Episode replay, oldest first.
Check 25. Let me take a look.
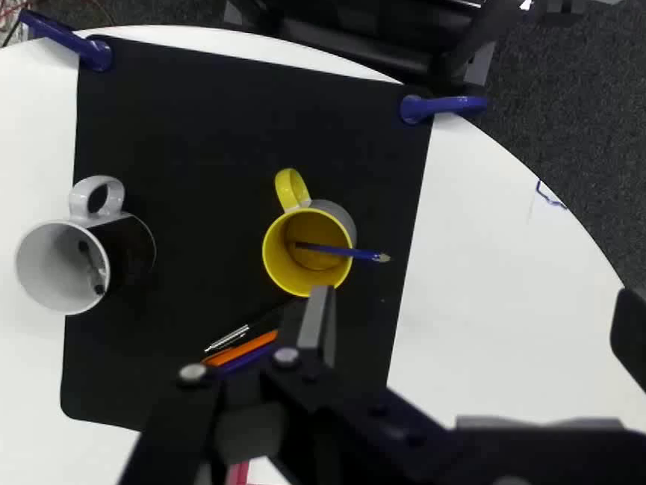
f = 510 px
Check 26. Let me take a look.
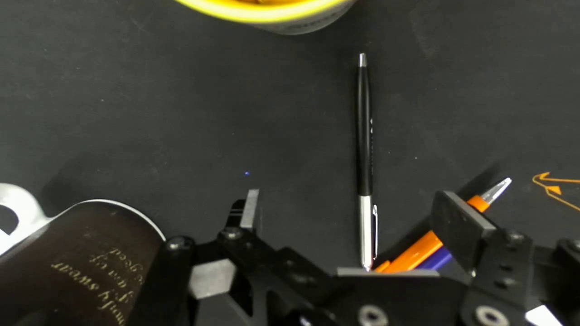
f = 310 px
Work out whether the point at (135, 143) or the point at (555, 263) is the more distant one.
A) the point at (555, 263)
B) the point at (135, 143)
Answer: B
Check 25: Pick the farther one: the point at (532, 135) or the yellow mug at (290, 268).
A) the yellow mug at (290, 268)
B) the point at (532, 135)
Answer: B
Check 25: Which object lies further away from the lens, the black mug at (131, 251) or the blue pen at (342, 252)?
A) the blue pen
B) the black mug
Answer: B
